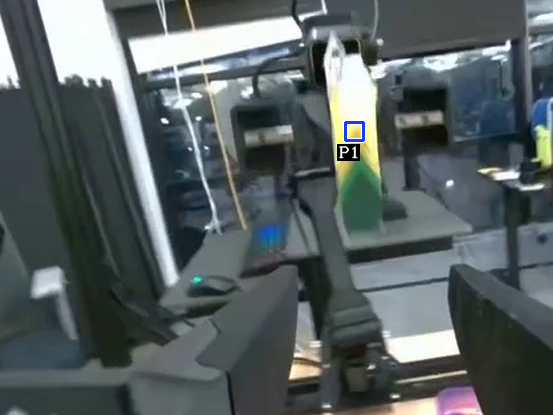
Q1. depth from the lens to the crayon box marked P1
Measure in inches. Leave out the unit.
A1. 9.7

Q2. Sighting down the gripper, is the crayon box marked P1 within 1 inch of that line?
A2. yes

